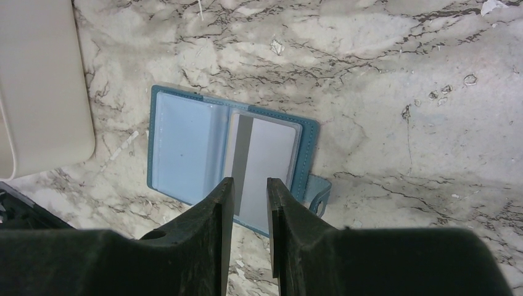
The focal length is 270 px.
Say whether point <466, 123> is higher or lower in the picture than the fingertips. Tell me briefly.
In the picture, point <466, 123> appears higher than the fingertips.
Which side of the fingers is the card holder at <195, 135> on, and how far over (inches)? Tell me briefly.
About 2.0 inches left.
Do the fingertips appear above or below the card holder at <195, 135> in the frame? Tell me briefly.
The fingertips appear below the card holder at <195, 135> in the frame.
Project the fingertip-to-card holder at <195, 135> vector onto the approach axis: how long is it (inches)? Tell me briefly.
Roughly 2.9 inches.
